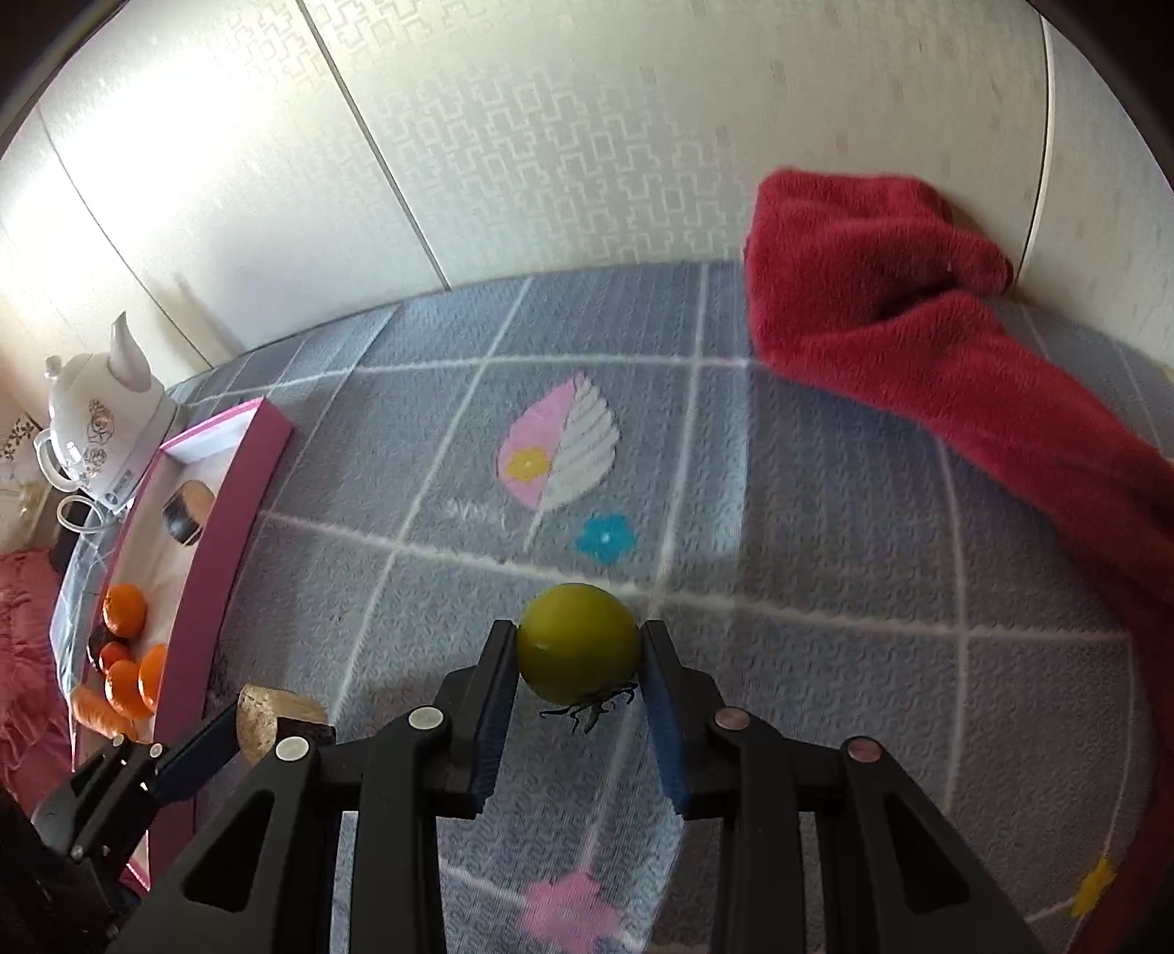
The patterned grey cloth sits one hundred twenty-seven millimetres from the camera.
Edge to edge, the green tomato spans thirty millimetres.
